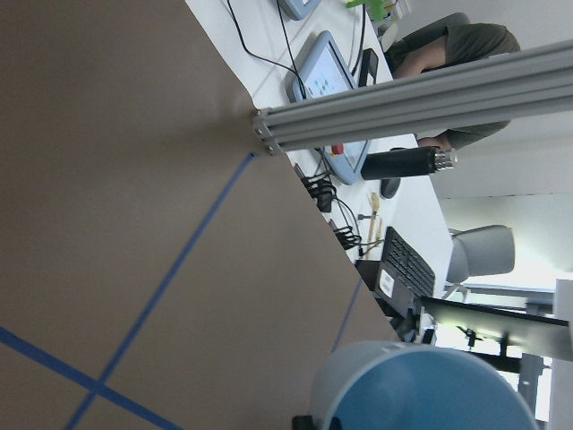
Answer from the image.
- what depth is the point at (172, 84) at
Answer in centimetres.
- ~48.2 cm
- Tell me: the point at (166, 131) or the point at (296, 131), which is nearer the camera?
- the point at (166, 131)
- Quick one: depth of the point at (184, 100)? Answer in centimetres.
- ~49.6 cm
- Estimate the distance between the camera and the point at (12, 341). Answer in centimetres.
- ~34.6 cm
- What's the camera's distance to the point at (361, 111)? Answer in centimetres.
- ~49.7 cm
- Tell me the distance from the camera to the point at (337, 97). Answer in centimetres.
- ~51.1 cm
